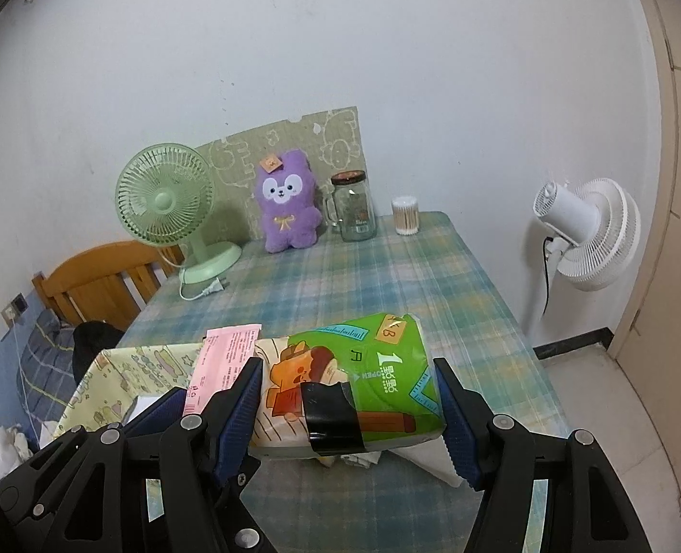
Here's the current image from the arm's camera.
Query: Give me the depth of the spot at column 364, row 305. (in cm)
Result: 43.5
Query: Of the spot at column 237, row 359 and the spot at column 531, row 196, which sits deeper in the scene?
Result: spot at column 531, row 196
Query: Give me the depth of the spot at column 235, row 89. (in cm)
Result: 54.8
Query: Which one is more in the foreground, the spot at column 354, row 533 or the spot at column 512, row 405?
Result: spot at column 354, row 533
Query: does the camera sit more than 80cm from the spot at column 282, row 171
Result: No.
